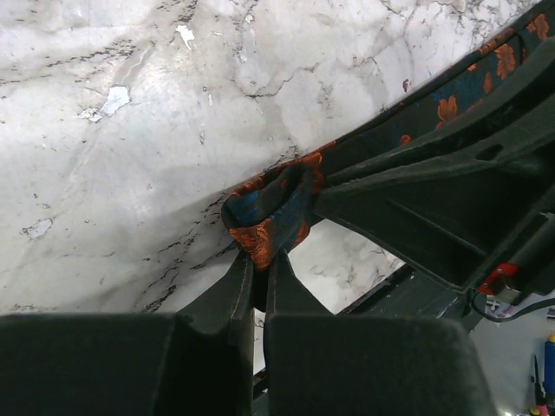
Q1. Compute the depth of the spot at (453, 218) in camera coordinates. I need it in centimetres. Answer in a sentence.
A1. The distance between the lens and the spot at (453, 218) is 14.9cm.

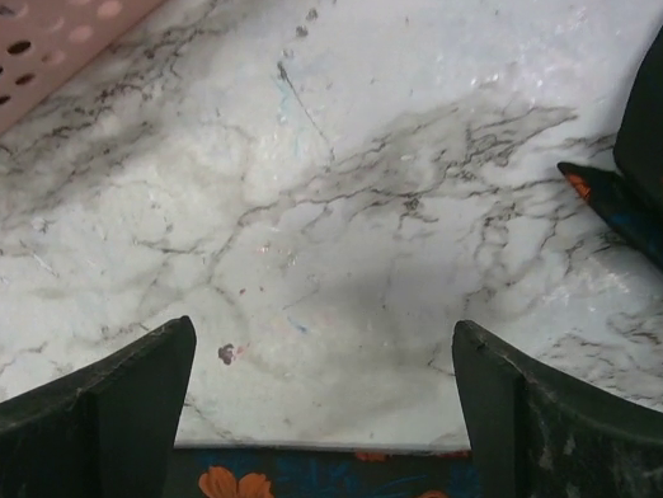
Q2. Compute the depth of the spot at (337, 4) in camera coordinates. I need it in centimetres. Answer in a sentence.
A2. The distance between the lens and the spot at (337, 4) is 19.0cm.

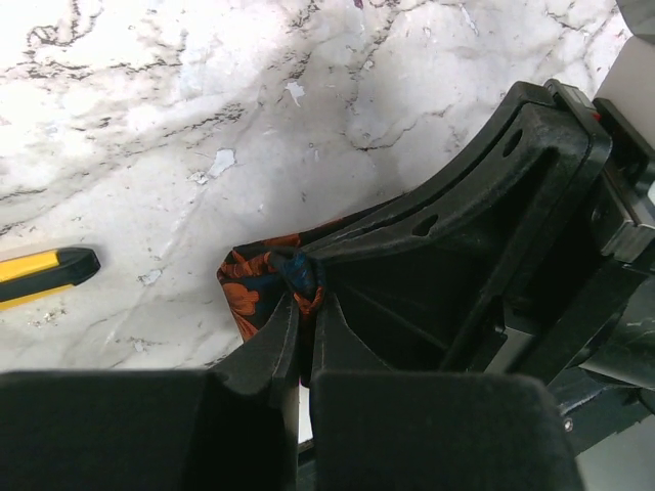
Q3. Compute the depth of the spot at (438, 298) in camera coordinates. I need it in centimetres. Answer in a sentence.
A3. The distance between the lens and the spot at (438, 298) is 13.2cm.

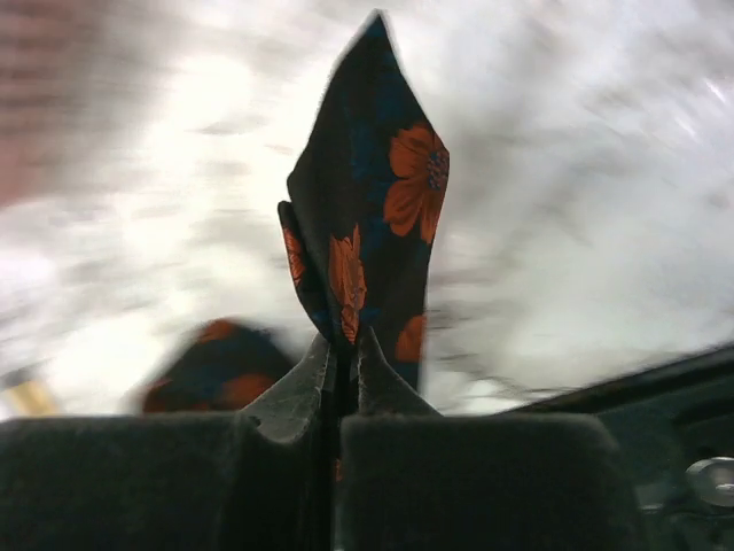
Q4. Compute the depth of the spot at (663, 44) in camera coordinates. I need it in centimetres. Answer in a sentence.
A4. The distance between the lens and the spot at (663, 44) is 15.0cm.

